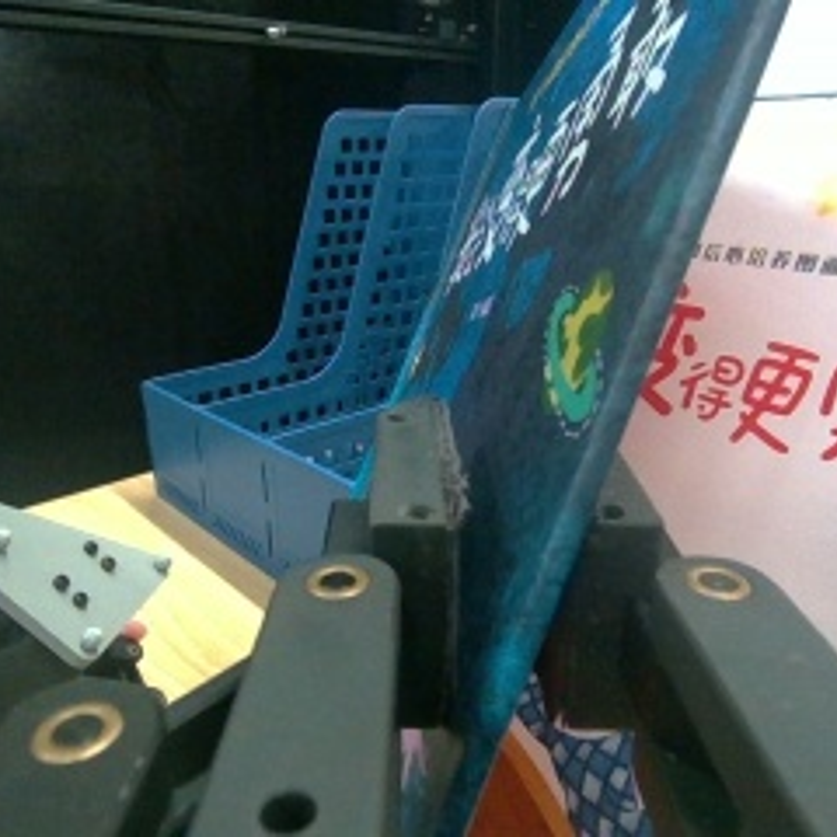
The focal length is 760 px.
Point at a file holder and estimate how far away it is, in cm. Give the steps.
Location: (291, 402)
Edge pixels: (198, 521), (453, 104)
Span in pixels = sqrt((453 - 198)^2 + (521 - 104)^2) = 489 px
Actual span: about 35.3 cm
Depth = focal length * actual span / span in pixels = 760 * 35.3 / 489 = 54.9 cm
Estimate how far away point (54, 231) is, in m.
1.156
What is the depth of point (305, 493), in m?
0.405
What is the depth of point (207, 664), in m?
0.380
